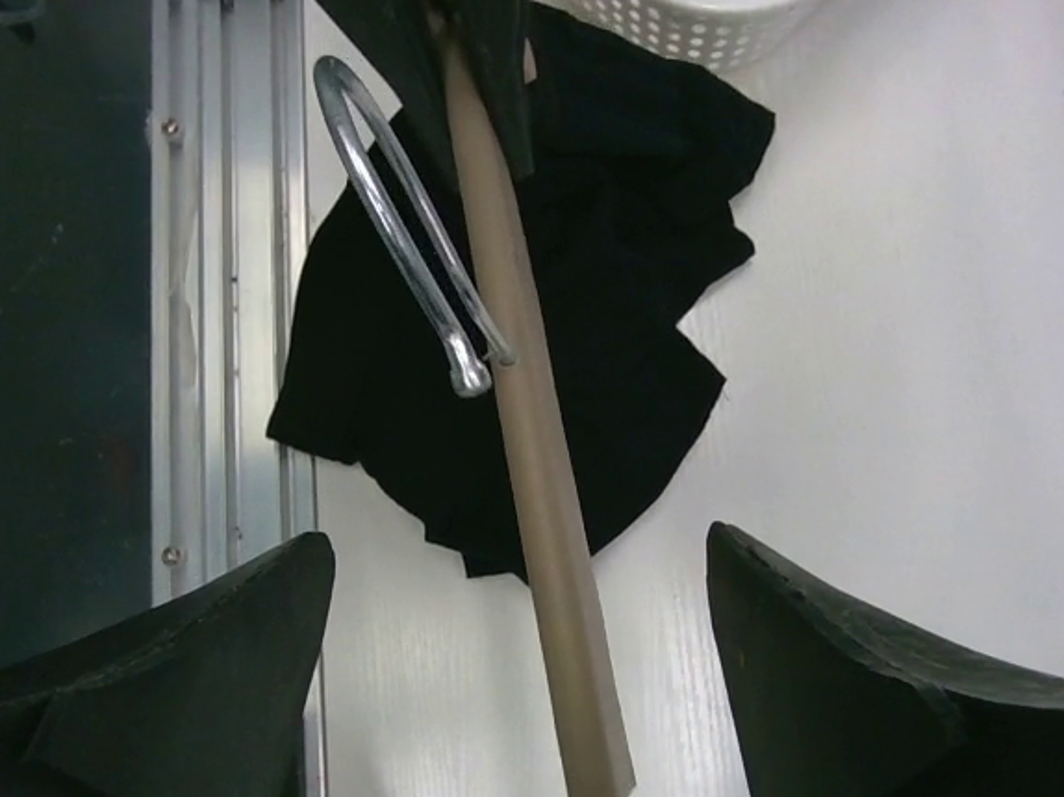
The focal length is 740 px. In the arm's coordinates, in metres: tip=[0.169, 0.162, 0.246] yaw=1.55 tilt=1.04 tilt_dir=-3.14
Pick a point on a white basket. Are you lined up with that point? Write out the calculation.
White basket: pixel (722, 36)
Spot straight below the gripper: (520, 546)
Offset right in the picture ≈ 0.086 m
Offset up in the picture ≈ 0.246 m
Picture right, in the arm's axes = (cos(yaw), sin(yaw)) = (cos(1.55), sin(1.55)) = (0.021, 1.000)
Picture up, in the arm's axes = (-sin(yaw), cos(yaw)) = (-1.000, 0.021)
Move = offset right × picture right + offset up × picture up = 0.086 × (0.021, 1.000) + 0.246 × (-1.000, 0.021) = (-0.244, 0.091) m
Target = tip + move = (0.169, 0.162) + (-0.244, 0.091) = (-0.075, 0.253) m
Length of the move = √((-0.244)² + 0.091²) = 0.260 m
Lined up (within 0.02 m)? 0.260 ≥ 0.02, so no
